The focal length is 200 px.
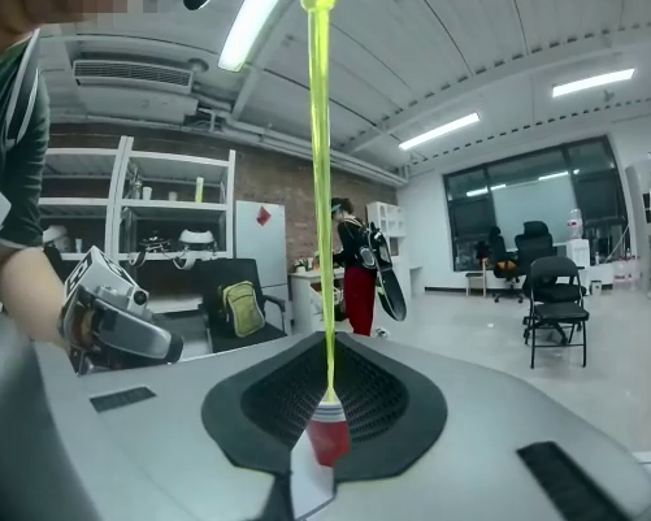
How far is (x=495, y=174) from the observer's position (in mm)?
2886

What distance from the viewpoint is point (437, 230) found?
12.610 ft

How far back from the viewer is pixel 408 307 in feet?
10.142

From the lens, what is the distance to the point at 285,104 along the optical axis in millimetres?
2026

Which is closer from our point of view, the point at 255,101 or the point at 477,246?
the point at 255,101

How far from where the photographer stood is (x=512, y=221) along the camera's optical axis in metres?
2.756

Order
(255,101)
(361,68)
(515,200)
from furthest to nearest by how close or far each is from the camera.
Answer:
(515,200)
(255,101)
(361,68)

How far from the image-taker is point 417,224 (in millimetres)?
4146

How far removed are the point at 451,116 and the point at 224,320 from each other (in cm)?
373.7

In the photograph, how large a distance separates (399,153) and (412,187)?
1041 mm

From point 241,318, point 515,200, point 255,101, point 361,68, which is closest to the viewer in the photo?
point 241,318

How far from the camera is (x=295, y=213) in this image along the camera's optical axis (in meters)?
2.812

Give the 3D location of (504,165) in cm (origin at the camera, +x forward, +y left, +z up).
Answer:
(270.9, -352.0, 176.1)

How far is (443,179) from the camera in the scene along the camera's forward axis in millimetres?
3626

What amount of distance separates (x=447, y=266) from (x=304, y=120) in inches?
151.40

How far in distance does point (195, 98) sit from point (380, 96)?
7.058ft

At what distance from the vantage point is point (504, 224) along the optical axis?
2.876m

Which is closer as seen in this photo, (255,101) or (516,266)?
(255,101)

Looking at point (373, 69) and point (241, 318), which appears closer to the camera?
point (241, 318)

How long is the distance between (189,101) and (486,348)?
3761 millimetres

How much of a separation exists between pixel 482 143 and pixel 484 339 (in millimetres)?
3575

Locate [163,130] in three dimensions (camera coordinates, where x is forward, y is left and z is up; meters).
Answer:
(1.668, 1.981, 1.475)

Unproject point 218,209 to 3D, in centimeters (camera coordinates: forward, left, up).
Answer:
(159.3, 94.8, 42.9)
